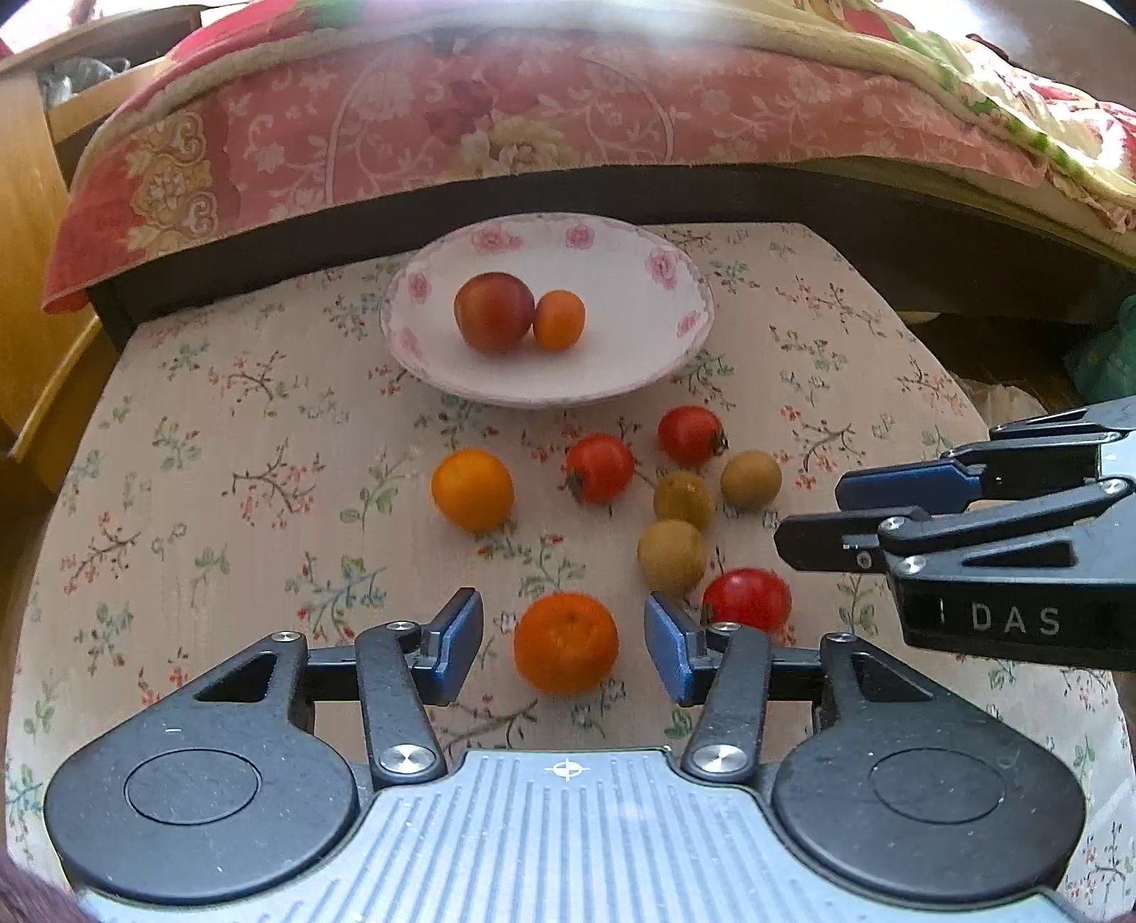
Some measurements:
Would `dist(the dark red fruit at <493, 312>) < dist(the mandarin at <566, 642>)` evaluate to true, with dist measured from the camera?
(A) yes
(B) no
B
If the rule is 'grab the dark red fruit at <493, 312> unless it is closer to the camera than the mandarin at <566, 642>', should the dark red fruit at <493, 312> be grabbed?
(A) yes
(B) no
A
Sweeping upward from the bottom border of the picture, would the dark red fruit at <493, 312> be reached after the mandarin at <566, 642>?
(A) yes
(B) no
A
